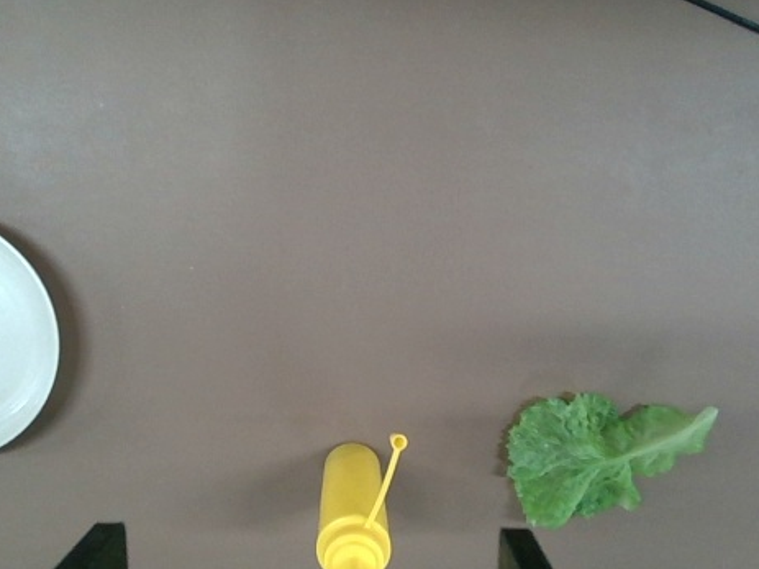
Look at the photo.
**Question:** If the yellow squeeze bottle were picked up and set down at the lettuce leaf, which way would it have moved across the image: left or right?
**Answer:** right

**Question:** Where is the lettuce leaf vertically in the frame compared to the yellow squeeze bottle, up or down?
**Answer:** up

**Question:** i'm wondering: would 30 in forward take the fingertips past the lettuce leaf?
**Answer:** yes

